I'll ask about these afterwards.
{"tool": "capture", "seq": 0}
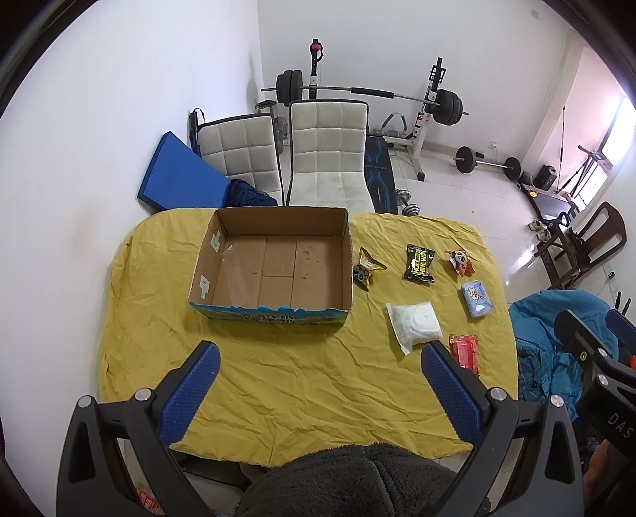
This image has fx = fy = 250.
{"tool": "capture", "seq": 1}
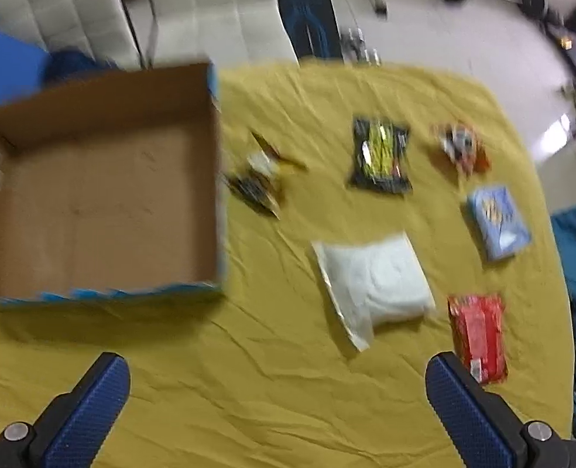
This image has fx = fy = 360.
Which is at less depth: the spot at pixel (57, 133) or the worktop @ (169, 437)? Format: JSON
{"estimate": "worktop @ (169, 437)"}

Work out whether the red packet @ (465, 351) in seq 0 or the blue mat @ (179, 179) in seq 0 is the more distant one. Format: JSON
{"estimate": "blue mat"}

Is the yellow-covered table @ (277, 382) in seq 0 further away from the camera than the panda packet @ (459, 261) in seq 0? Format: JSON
{"estimate": false}

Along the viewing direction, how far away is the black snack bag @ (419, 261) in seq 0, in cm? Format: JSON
{"estimate_cm": 63.8}

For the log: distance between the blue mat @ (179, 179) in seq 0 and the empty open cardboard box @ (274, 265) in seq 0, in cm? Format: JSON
{"estimate_cm": 57.9}

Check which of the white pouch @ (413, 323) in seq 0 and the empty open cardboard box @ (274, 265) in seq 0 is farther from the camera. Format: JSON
{"estimate": "empty open cardboard box"}

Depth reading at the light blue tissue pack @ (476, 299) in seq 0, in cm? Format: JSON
{"estimate_cm": 55.6}

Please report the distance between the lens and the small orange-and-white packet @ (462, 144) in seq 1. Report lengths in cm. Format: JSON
{"estimate_cm": 44.7}

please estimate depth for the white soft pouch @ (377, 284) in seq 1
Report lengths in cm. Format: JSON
{"estimate_cm": 37.1}

